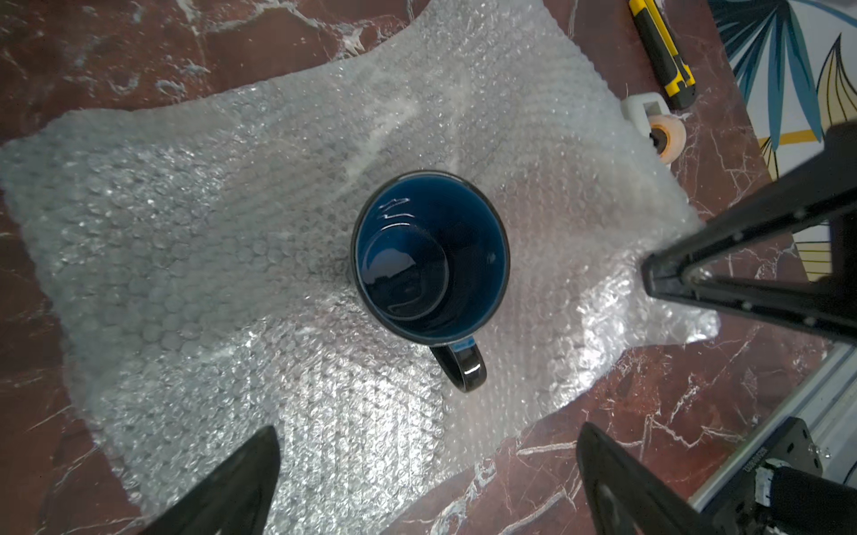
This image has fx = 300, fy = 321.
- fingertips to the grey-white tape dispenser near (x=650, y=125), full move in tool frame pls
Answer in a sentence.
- From the current fingertip position, the grey-white tape dispenser near (x=650, y=125) is reached by moving 21.6 cm right, 7.1 cm up and 25.3 cm forward.
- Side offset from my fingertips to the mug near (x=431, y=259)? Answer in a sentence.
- Compared with the fingertips, the mug near (x=431, y=259) sits off to the side by 0.4 cm right.
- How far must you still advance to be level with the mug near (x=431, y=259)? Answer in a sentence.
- Projected onto the approach axis, the distance from the fingertips to the mug near (x=431, y=259) comes to 15.8 cm.
